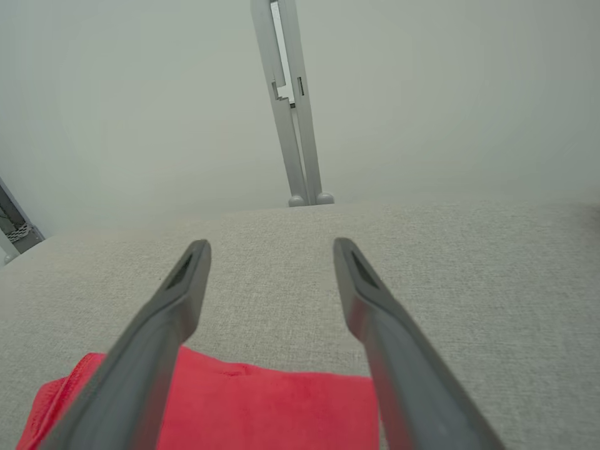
What's the additional depth of pixel (310, 355) compared with the garment located at (248, 406)?

6.1 centimetres

So how far away from us is pixel (334, 169) in this picture?

72.7 centimetres

The garment located at (248, 406) to pixel (79, 80), how far?

86.0 centimetres

From the camera, how far is pixel (449, 305)?

25.8 centimetres

Pixel (79, 80) is how far from the camera?

68.6 centimetres

Tell me: pixel (224, 227) or pixel (317, 380), which is nearer the camera?

Pixel (317, 380)

